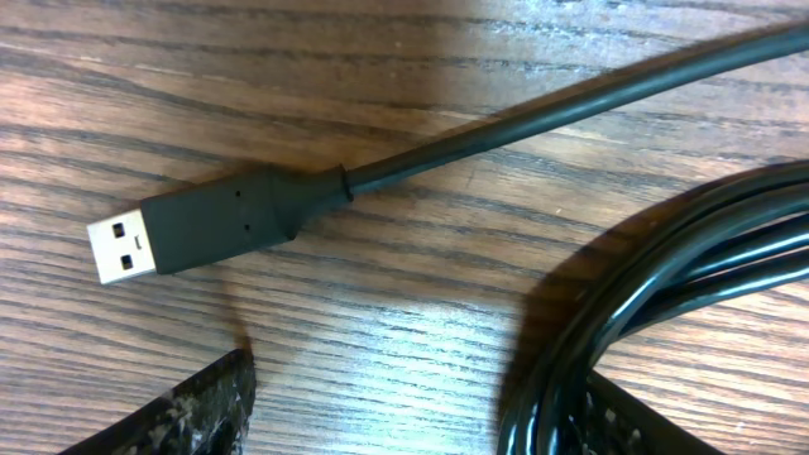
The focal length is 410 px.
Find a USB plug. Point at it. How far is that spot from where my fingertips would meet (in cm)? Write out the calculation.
Where the fingertips would meet: at (401, 373), depth ≈ 9.5 cm
USB plug: at (119, 239), depth ≈ 7.8 cm
Ahead = object depth - fingertip depth = 7.8 - 9.5 = -1.7 cm
Right of the fingertips ≈ -5.4 cm
Down from the fingertips ≈ -3.2 cm
Distance = √(ahead² + right² + down²) = √((-1.7)² + (-5.4)² + (-3.2)²) = 6.5 cm
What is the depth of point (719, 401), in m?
0.10
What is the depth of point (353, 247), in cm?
8.3
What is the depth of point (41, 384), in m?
0.10
